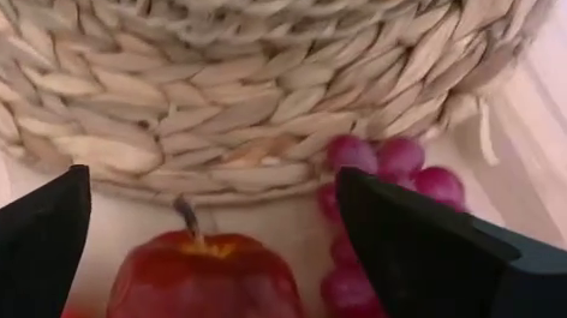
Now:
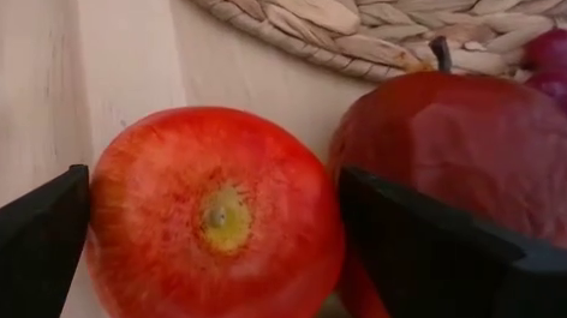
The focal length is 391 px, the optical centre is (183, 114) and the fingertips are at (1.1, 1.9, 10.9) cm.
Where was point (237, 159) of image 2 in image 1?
out of view
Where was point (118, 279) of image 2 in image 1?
out of view
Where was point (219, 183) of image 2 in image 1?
out of view
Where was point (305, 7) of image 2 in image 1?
[103, 156]
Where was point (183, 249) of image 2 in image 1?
out of view
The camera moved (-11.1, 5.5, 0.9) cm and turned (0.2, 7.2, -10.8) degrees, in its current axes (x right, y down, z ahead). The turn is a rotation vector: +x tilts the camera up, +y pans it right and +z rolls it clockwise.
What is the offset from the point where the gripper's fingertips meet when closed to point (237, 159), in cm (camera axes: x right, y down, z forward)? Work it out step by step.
Same point in image 1: out of view, so can't triangulate
Depth by eye ≈ 9.9 cm
Right of the camera = (x - centre x) × depth / focal length = (237 - 183) × 9.9 / 391 = 1.4 cm
Down from the camera = (y - centre y) × depth / focal length = (159 - 114) × 9.9 / 391 = 1.1 cm
Offset = (right, down, depth) - fingertips = (1.4, 1.1, 9.9) - (1.1, 1.9, 10.9) = (0.3, -0.8, -1.0) cm
Would the fingertips close on that exact spot? maybe
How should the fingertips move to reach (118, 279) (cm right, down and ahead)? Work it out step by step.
Same point in image 1: out of view, so can't triangulate
Depth by eye ≈ 9.5 cm
Right of the camera = (x - centre x) × depth / focal length = (118 - 183) × 9.5 / 391 = -1.6 cm
Down from the camera = (y - centre y) × depth / focal length = (279 - 114) × 9.5 / 391 = 4.0 cm
Offset = (right, down, depth) - fingertips = (-1.6, 4.0, 9.5) - (1.1, 1.9, 10.9) = (-2.7, 2.1, -1.4) cm
Would the fingertips close on that exact spot? maybe
